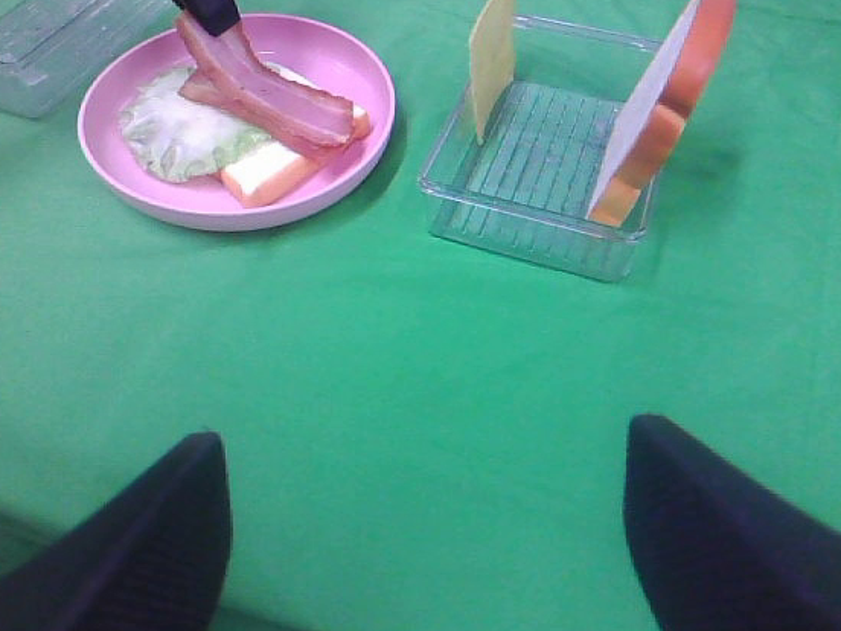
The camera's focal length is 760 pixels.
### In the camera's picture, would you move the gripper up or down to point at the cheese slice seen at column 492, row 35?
It's up.

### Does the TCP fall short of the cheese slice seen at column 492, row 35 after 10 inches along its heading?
yep

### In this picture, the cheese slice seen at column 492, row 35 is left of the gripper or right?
I'd say right.

